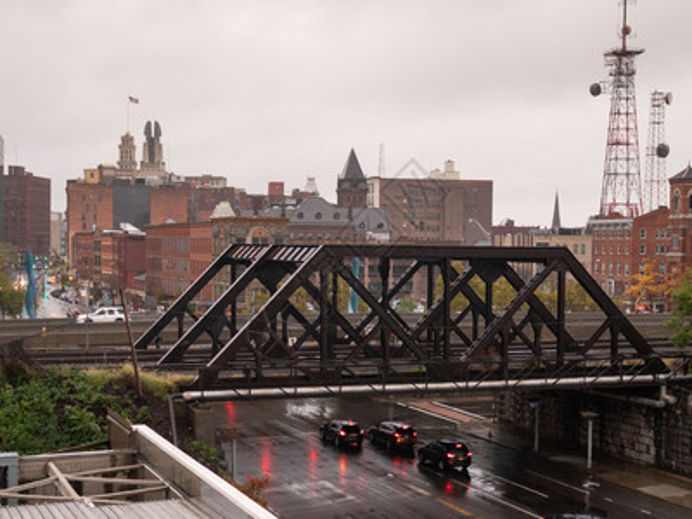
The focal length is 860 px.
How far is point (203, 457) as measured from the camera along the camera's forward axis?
2879 cm

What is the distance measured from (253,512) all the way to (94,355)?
29.0 meters

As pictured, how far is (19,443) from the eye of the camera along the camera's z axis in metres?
27.2

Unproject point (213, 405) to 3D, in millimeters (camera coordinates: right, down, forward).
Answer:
(-8399, 9279, 54892)

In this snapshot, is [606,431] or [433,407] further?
[433,407]

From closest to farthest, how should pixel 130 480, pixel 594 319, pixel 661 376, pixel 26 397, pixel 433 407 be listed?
pixel 130 480
pixel 26 397
pixel 661 376
pixel 433 407
pixel 594 319

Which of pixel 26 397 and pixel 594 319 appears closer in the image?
pixel 26 397

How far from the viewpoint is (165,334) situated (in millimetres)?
53523

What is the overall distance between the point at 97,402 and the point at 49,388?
6.21 feet

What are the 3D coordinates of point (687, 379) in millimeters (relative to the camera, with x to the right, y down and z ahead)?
(14870, 5233, 37595)

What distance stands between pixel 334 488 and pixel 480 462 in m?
8.62

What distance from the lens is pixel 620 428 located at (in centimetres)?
4104

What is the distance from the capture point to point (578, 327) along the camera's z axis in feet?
210

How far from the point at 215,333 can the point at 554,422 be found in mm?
20802

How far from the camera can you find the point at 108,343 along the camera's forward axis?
2079 inches

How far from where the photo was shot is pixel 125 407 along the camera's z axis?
30.4 metres

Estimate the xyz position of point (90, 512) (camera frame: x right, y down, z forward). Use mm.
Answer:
(-4293, 4265, 14556)

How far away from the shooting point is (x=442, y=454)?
120ft

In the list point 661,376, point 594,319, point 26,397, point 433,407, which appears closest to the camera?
point 26,397

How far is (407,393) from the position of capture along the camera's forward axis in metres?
31.0

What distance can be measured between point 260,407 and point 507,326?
25638mm

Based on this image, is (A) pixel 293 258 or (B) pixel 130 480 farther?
(A) pixel 293 258

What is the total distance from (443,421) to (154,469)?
3327 centimetres
